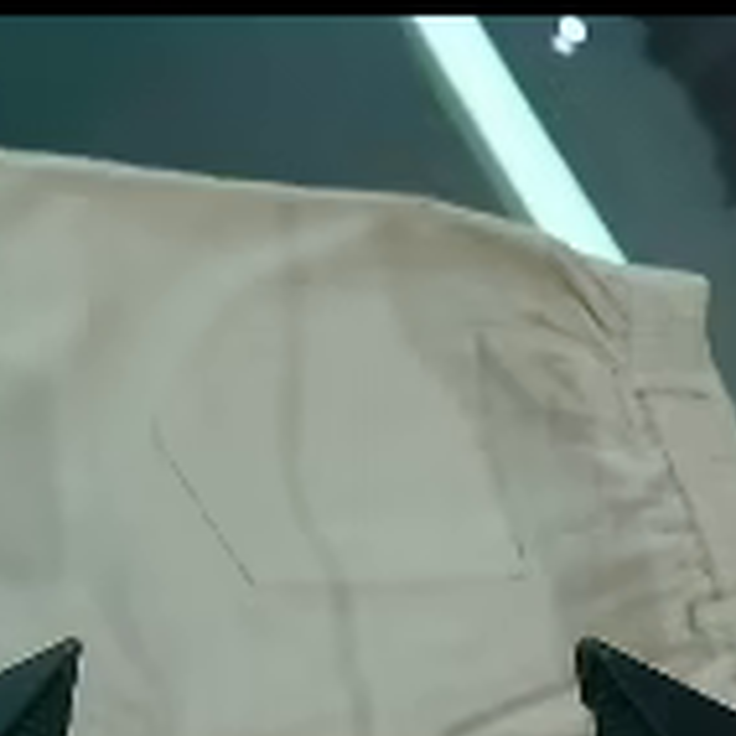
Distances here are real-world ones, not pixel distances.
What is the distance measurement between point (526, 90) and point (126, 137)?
0.184 m

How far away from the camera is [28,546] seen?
329 mm

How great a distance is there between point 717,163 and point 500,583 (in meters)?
0.244

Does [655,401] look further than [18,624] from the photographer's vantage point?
Yes

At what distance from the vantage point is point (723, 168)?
1.801 feet

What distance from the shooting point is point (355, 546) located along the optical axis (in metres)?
0.373

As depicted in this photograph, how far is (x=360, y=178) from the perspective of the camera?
1.451 feet

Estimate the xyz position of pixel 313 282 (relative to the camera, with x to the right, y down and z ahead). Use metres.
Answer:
(-0.018, -0.027, 0.405)

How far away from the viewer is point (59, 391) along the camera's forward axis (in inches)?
13.79

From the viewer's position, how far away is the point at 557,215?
0.499 metres

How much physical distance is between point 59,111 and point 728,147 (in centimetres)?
29.5

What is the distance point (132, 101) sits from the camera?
16.49 inches

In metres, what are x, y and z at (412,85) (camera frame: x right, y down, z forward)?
(0.016, -0.105, 0.476)

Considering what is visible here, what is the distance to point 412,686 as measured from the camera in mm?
362

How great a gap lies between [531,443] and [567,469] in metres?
0.016

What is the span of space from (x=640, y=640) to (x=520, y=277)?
0.427 feet

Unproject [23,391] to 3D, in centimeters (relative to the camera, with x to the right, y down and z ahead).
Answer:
(-9.7, 0.6, 34.5)

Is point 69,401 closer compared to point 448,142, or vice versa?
point 69,401

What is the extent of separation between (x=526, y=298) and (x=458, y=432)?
0.061m

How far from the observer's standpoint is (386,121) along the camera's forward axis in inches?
18.20
